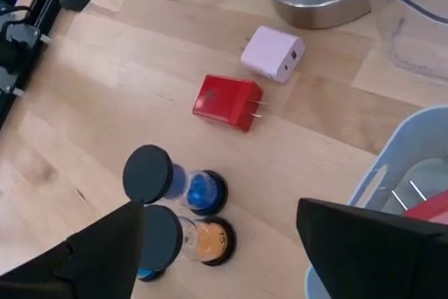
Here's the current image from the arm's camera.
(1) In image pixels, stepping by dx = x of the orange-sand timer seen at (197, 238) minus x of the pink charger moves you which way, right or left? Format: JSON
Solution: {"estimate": "left"}
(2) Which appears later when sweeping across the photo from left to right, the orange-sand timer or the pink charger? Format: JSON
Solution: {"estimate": "the pink charger"}
